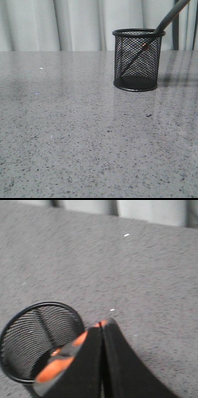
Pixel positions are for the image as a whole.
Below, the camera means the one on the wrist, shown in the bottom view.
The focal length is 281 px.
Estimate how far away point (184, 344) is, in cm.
36.0
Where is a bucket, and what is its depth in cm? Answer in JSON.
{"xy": [39, 305], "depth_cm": 30.5}
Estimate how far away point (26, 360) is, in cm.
33.3
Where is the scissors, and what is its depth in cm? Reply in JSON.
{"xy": [56, 365], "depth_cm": 22.6}
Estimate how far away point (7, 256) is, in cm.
51.2
